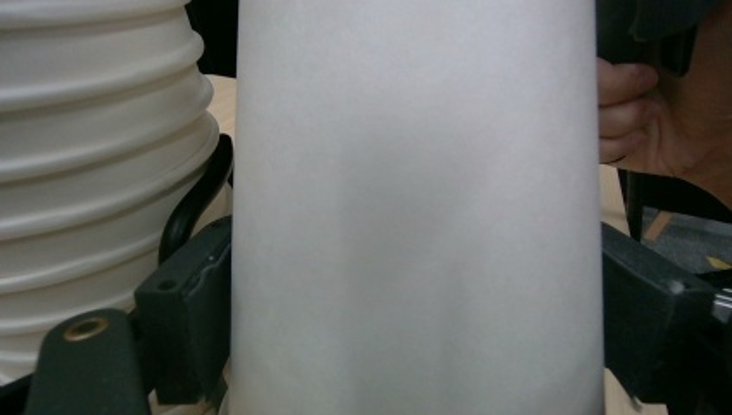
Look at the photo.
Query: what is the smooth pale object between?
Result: the two dark gripper jaws
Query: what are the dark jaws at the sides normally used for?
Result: they're used for gripping and holding things.
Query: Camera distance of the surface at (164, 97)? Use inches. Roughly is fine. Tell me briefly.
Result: The depth is 4 inches.
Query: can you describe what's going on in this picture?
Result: a smooth whitish object fills the middle of the view, with dark gripper jaws on both sides of it. something cream-coloured and ridged is on the left, and part of a person's hand shows on the right. a bit of light wooden surface and some grey floor can be seen behind.
